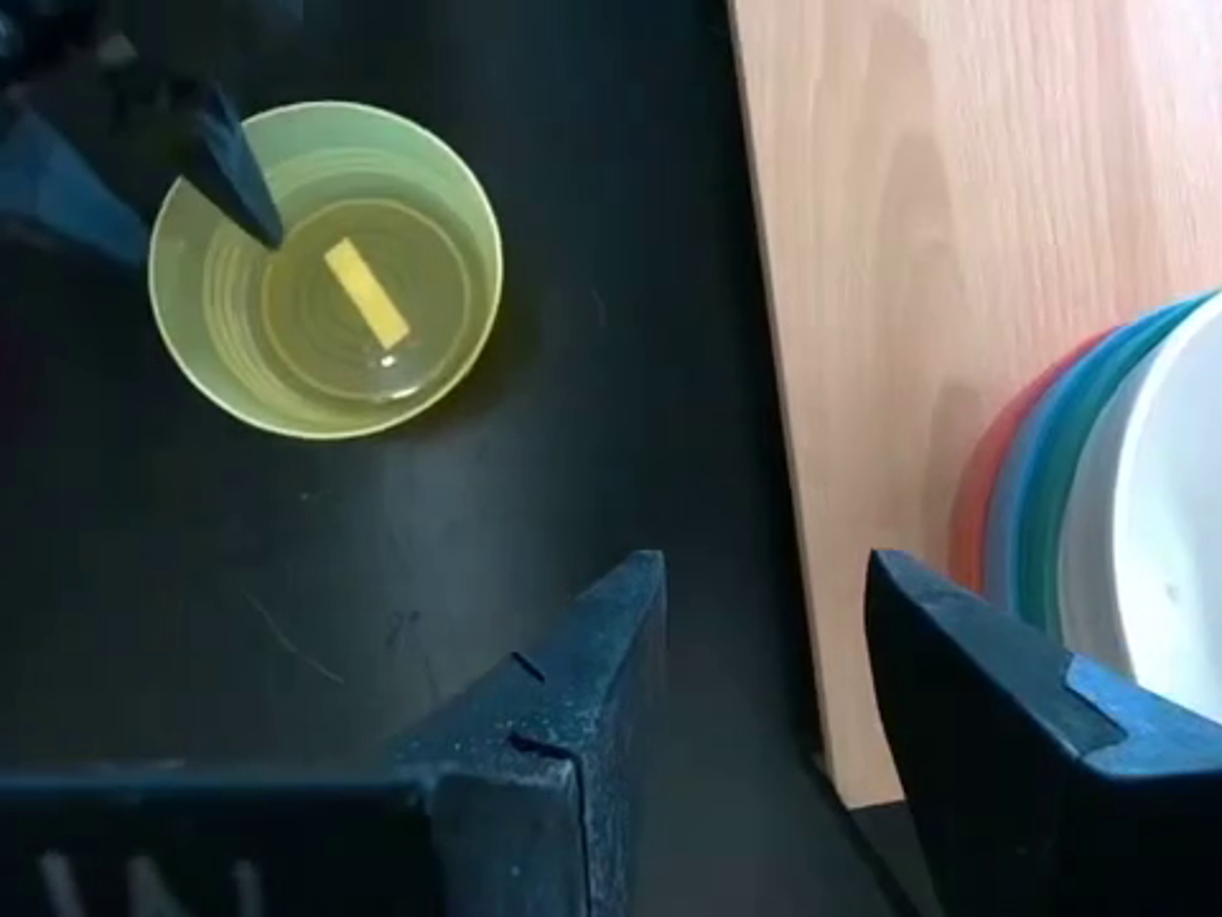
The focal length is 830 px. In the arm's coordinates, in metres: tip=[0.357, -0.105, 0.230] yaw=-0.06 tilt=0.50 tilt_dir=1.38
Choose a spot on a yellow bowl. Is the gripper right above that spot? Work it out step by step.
Yellow bowl: pixel (322, 332)
Where the gripper would land: (693, 582)
Error right in the image ≈ -0.148 m
Error up in the image ≈ 0.098 m
Image right, in the arm's axes = (cos(yaw), sin(yaw)) = (cos(-0.06), sin(-0.06)) = (0.998, -0.060)
Image up, in the arm's axes = (-sin(yaw), cos(yaw)) = (0.060, 0.998)
Move = error right * image right + error up * image up = -0.148 * (0.998, -0.060) + 0.098 * (0.060, 0.998) = (-0.142, 0.107) m
New position = tip + move = (0.357, -0.105) + (-0.142, 0.107) = (0.215, 0.002) m
Length of the move = sqrt((-0.142)^2 + 0.107^2) = 0.178 m
Lined up (within 0.02 m)? 0.178 >= 0.02, so no
